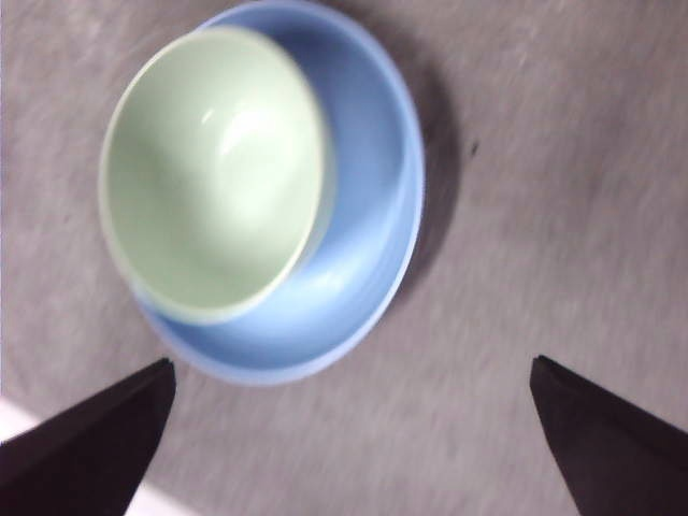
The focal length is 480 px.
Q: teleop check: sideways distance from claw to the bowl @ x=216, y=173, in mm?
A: left: 84 mm
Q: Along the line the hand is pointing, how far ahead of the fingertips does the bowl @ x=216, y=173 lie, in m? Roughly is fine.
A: roughly 0.19 m
